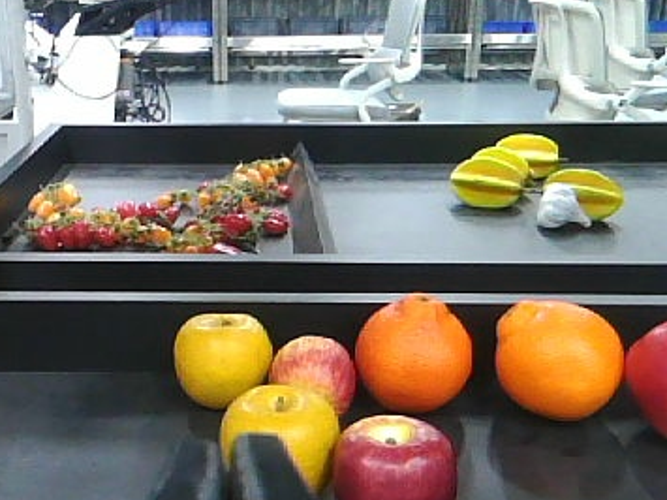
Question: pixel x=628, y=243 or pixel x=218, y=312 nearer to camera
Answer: Pixel x=218, y=312.

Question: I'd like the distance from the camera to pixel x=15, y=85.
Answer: 1.43 m.

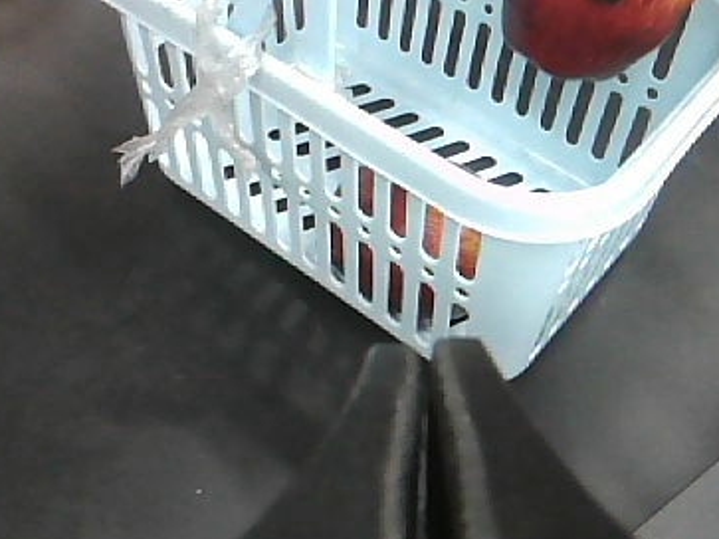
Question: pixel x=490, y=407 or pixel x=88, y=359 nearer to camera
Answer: Pixel x=490, y=407.

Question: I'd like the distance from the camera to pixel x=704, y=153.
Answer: 0.54 m.

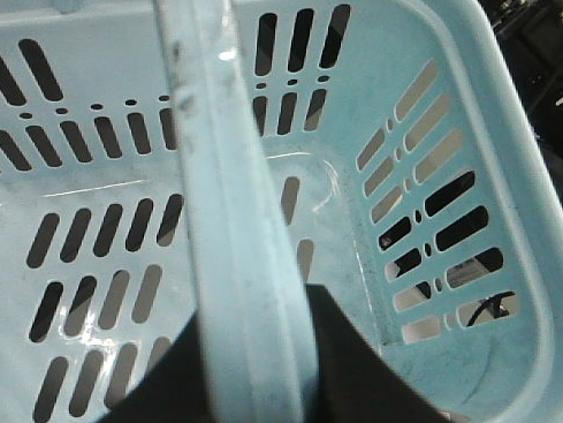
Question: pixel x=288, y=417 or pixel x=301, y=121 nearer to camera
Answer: Pixel x=288, y=417.

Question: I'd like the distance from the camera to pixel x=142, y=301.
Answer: 0.33 m.

